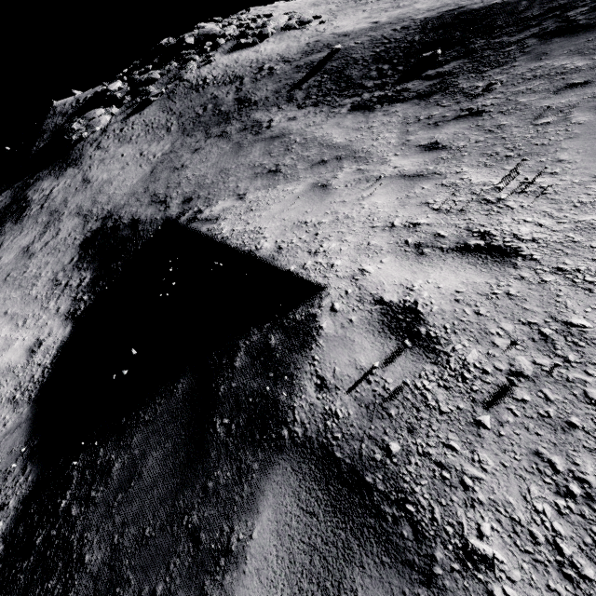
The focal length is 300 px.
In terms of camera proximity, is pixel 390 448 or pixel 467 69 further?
pixel 467 69

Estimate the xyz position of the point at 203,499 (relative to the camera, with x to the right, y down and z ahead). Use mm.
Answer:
(-652, 1391, 2057)

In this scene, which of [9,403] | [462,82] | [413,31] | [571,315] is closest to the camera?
[571,315]

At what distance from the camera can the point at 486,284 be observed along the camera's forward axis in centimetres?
223

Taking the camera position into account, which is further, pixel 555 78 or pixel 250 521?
pixel 555 78

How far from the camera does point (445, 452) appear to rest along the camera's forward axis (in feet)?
5.21

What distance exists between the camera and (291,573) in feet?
4.92

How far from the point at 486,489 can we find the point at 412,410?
49cm

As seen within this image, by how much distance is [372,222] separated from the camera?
3.57 metres

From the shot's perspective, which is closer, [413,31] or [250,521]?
[250,521]

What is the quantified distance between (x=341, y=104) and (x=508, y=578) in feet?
33.2

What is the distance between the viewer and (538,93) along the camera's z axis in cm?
469

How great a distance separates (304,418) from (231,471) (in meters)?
0.64

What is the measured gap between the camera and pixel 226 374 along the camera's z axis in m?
2.86

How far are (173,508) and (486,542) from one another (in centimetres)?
198

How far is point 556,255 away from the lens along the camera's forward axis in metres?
2.26

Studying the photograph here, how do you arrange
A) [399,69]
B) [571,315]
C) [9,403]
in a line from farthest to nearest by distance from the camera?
[399,69] > [9,403] > [571,315]

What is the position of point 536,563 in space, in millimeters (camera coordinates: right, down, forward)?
(976, 1086, 1218)

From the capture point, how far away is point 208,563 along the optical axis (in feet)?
5.69

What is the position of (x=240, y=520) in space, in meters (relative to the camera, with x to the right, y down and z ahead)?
(-0.34, 1.34, 1.79)

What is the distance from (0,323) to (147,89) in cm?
1735

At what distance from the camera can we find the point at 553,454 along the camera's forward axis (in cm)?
144

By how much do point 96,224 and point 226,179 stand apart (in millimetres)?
5394
